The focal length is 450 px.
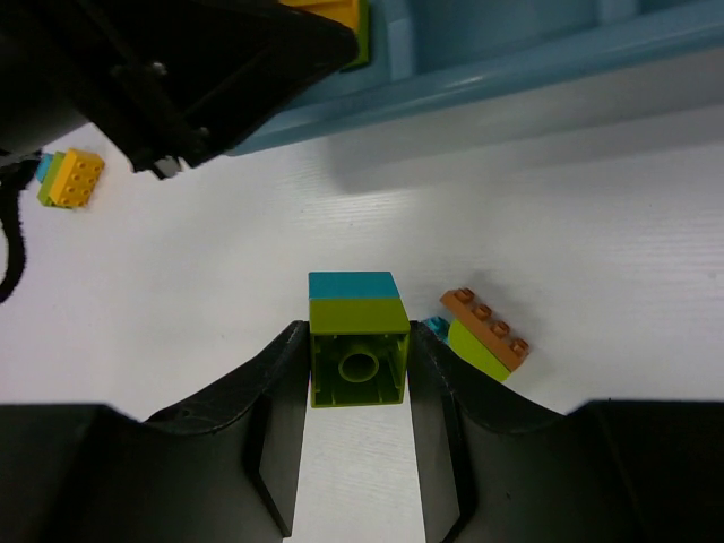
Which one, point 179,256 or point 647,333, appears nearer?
point 647,333

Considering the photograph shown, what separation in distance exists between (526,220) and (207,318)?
29.8cm

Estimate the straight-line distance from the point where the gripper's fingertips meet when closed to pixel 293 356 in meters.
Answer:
0.040

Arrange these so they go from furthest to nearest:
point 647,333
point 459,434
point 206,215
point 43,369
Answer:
point 43,369 > point 206,215 > point 647,333 > point 459,434

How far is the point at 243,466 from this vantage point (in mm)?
67

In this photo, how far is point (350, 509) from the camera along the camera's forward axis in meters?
0.352

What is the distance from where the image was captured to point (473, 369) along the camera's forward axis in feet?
0.327

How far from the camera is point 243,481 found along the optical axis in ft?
0.220

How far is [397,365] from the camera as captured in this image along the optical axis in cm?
14.6

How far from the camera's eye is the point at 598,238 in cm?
27.3

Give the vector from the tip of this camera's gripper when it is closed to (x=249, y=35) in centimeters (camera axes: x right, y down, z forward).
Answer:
(-4.0, -10.6, 1.1)

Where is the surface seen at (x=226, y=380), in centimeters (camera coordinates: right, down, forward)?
(-2.8, 2.3, 9.4)

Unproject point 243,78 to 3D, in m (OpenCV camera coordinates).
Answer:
(-0.043, -0.073, 0.169)

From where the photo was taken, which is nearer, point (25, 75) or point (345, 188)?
point (25, 75)

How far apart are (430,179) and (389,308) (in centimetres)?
19.8

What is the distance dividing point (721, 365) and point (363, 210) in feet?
0.801

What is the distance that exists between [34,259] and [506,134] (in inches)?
23.11

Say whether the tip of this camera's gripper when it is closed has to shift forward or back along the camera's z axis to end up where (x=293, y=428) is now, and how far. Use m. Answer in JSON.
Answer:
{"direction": "back", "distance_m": 0.037}

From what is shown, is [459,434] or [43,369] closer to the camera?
[459,434]

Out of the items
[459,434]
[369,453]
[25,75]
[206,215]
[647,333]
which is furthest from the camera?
[206,215]

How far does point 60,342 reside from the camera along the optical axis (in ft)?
1.769

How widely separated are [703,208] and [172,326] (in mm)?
440

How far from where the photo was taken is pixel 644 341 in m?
0.261

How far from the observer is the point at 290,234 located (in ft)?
1.252

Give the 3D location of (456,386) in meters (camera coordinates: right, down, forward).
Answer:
(0.020, 0.023, 0.089)

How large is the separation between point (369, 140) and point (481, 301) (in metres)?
0.150

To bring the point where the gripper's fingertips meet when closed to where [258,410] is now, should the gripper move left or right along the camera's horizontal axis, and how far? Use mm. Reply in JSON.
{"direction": "left", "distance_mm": 18}
